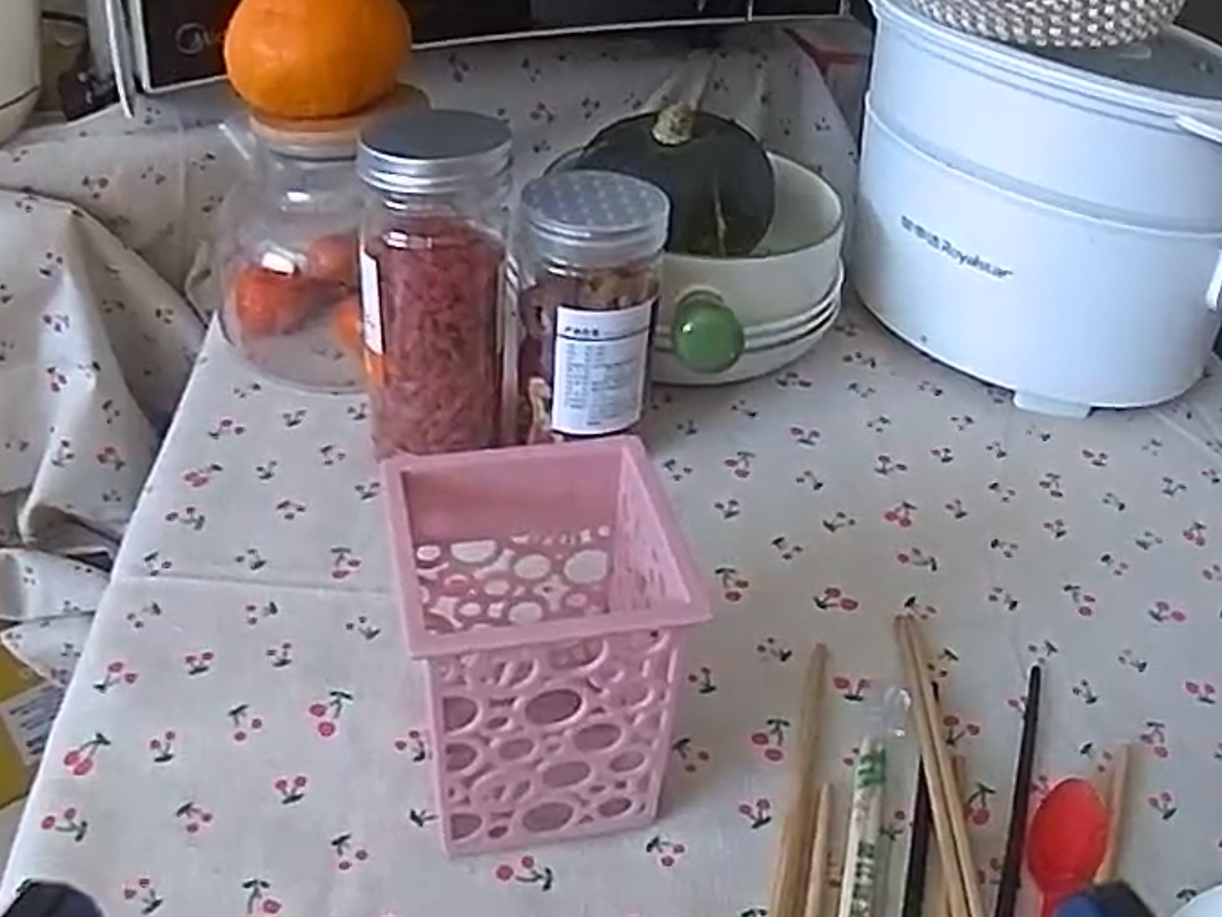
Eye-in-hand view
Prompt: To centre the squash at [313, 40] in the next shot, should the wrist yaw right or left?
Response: left

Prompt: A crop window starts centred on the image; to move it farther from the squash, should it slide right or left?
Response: right

